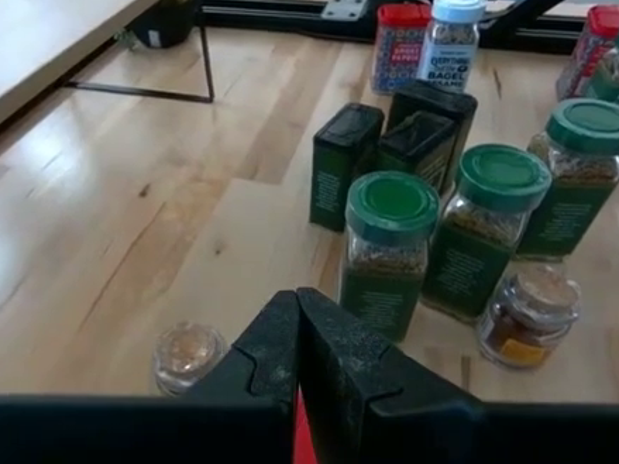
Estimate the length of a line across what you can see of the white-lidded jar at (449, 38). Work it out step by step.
Actual span: about 4.8 cm
Opposite edges: (425, 32), (477, 45)
Span in pixels = sqrt((477 - 425)^2 + (45 - 32)^2) = 54 px
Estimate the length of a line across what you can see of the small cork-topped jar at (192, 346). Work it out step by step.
Actual span: about 3.7 cm
Opposite edges: (155, 378), (213, 329)
Span in pixels = sqrt((213 - 155)^2 + (378 - 329)^2) = 76 px
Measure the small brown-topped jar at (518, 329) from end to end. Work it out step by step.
Actual span: about 6.5 cm
Opposite edges: (497, 362), (558, 271)
Span in pixels = sqrt((558 - 497)^2 + (362 - 271)^2) = 110 px
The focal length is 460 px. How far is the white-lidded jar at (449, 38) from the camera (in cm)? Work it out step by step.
Distance from the camera = focal length * actual span / span in pixels = 460 * 4.8 / 54 = 40.9 cm
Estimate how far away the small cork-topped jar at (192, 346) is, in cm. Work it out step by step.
Distance from the camera = focal length * actual span / span in pixels = 460 * 3.7 / 76 = 22.4 cm
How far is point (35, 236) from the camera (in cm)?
37.9
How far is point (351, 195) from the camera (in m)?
0.231
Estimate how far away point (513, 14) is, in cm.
54.1
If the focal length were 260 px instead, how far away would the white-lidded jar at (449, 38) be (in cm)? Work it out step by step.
Distance from the camera = focal length * actual span / span in pixels = 260 * 4.8 / 54 = 23.1 cm
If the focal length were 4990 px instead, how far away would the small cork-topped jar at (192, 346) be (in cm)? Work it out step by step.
Distance from the camera = focal length * actual span / span in pixels = 4990 * 3.7 / 76 = 242.9 cm
